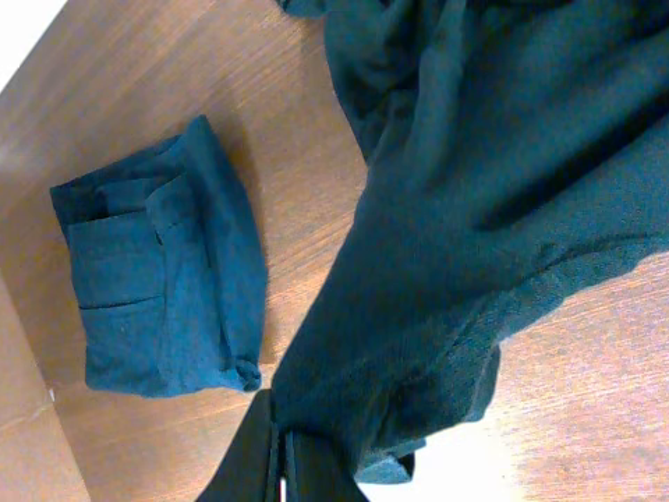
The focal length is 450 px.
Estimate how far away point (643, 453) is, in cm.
31.0
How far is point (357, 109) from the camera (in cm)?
35.4
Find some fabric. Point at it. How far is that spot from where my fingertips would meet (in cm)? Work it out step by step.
Where the fingertips would meet: at (284, 412), depth ≈ 9.5 cm
Fabric: at (155, 216), depth ≈ 42.9 cm
Forward = object depth - fingertip depth = 42.9 - 9.5 = 33.4 cm
Right of the fingertips ≈ -12.5 cm
Down from the fingertips ≈ -6.7 cm
Distance = sqrt(forward^2 + right^2 + down^2) = sqrt(33.4^2 + (-12.5)^2 + (-6.7)^2) = 36.3 cm
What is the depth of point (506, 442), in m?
0.356
